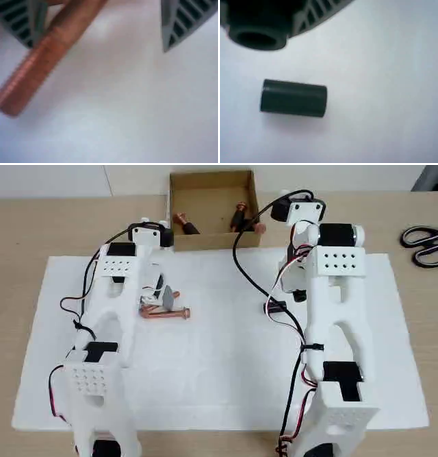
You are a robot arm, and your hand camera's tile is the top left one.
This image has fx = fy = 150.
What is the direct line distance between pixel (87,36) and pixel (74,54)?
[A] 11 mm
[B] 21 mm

B

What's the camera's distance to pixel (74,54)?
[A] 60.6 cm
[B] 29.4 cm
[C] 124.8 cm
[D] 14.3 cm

D

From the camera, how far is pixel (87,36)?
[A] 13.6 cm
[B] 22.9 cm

A

